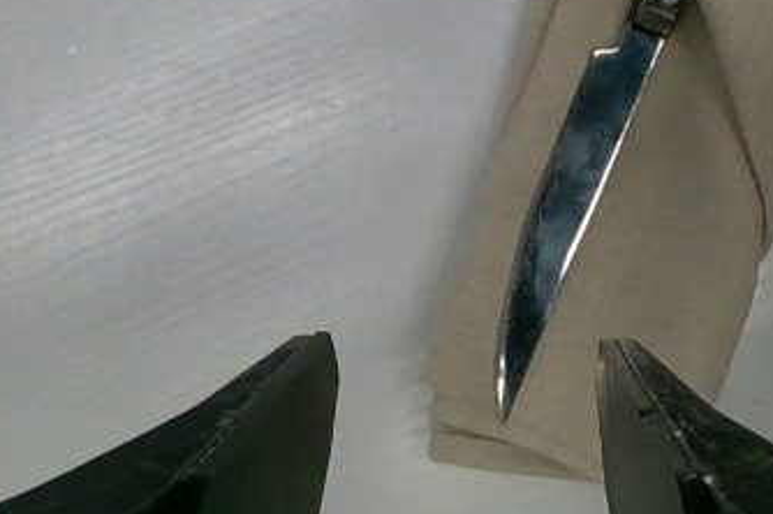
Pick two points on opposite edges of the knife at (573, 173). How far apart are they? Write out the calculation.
True span ≈ 1.7 cm
Edge pixels: (547, 162), (602, 186)
Span in pixels = √((602 − 547)² + (186 − 162)²) = 60 px
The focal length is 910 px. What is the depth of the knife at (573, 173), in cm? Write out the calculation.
Distance = focal length × true span ÷ span in pixels = 910 × 1.7 ÷ 60 = 25.8 cm
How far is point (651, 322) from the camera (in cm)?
26.7
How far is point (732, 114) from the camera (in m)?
0.254
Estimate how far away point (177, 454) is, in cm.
9.4
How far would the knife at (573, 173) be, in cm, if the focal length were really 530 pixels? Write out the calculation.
Distance = focal length × true span ÷ span in pixels = 530 × 1.7 ÷ 60 = 15.0 cm
